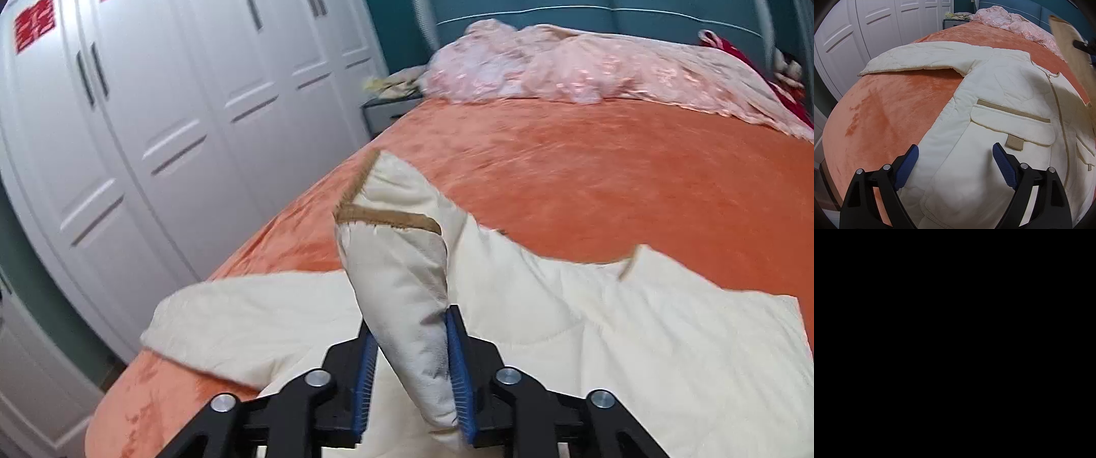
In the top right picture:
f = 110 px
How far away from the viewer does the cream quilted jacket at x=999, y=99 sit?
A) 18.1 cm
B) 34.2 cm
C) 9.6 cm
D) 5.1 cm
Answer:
A) 18.1 cm
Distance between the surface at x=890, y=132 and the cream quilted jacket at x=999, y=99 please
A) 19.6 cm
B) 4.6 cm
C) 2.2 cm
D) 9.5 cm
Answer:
A) 19.6 cm
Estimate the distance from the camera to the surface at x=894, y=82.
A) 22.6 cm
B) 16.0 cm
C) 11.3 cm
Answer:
A) 22.6 cm
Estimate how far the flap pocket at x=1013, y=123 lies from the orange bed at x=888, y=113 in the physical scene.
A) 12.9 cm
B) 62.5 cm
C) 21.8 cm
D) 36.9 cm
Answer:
C) 21.8 cm
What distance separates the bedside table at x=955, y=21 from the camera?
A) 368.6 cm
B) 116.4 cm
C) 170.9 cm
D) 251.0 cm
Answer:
B) 116.4 cm
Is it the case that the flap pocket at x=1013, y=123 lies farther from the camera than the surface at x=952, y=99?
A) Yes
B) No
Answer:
B) No
